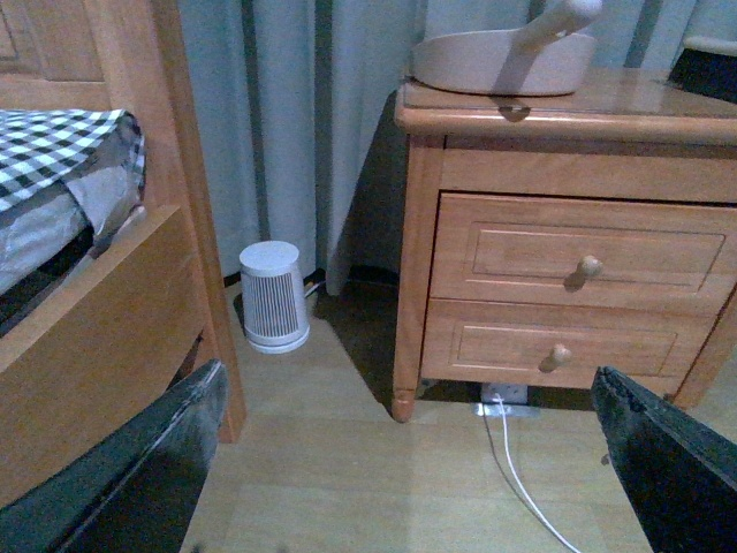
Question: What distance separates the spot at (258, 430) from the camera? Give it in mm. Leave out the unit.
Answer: 742

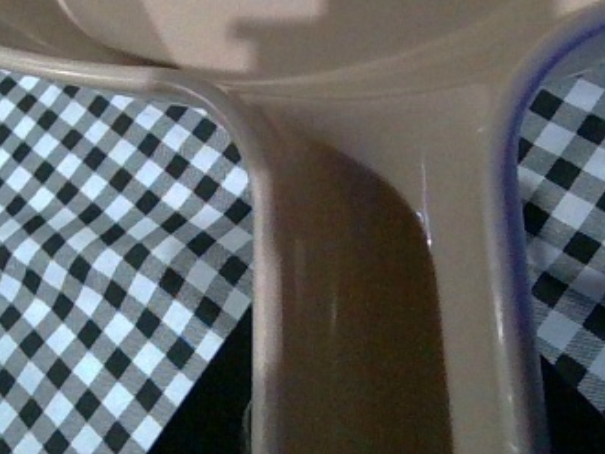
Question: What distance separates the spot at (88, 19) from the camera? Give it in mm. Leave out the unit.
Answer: 180

